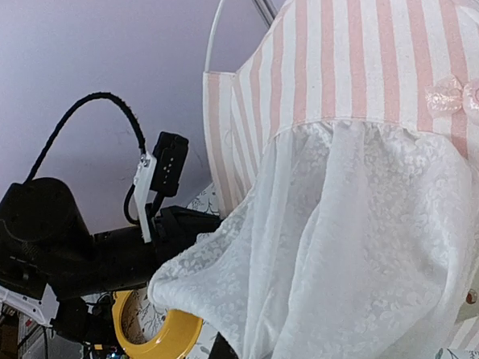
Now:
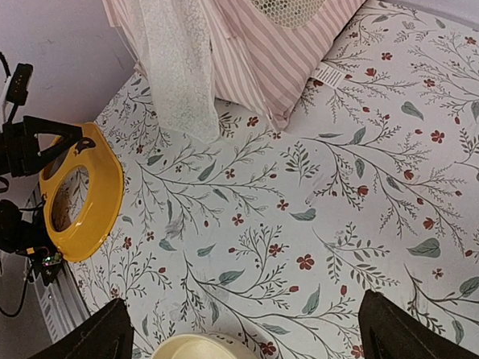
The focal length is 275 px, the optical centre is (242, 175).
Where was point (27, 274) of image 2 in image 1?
[84, 356]
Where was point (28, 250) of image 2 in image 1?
[96, 346]
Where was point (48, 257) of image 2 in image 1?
[113, 355]
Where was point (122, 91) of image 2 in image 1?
[202, 197]
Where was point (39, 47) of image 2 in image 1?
[116, 138]
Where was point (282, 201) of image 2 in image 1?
out of view
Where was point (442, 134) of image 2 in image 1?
out of view
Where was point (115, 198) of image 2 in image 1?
[194, 326]
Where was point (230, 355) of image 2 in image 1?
out of view
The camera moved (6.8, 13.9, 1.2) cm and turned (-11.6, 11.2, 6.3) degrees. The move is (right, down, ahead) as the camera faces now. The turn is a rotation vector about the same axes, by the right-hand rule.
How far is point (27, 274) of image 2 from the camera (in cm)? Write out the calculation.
Same point in image 1: (84, 356)
Lens distortion: too large to triangulate
Depth ~ 45.5 cm
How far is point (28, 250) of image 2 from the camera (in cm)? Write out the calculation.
Same point in image 1: (96, 346)
Lens distortion: too large to triangulate
Depth ~ 38.9 cm
